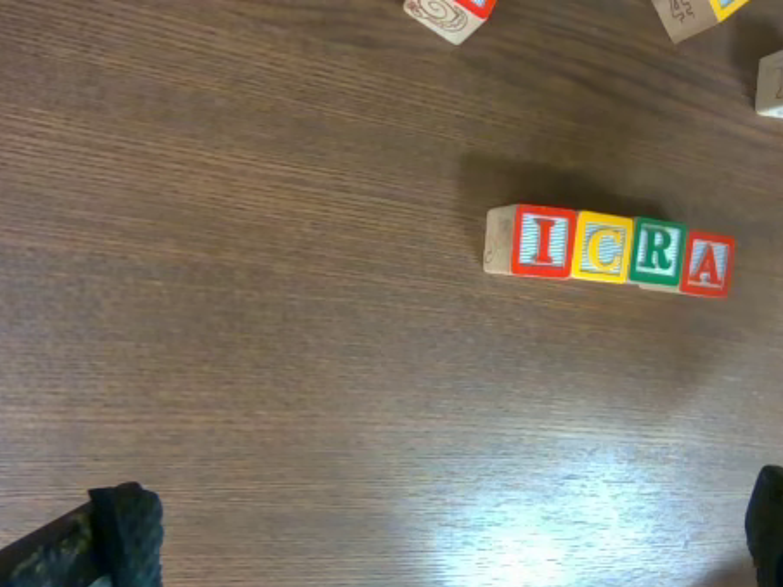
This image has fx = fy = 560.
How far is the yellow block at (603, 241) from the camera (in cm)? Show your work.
Physical span ≈ 3.0 cm
Endpoints: (598, 281), (607, 214)
Span in pixels = √((607 − 598)² + (281 − 214)²) = 68 px
Depth = focal length × physical span / span in pixels = 560 × 3.0 / 68 = 24.7 cm
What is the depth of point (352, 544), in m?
0.26
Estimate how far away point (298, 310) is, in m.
0.24
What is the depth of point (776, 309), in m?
0.33
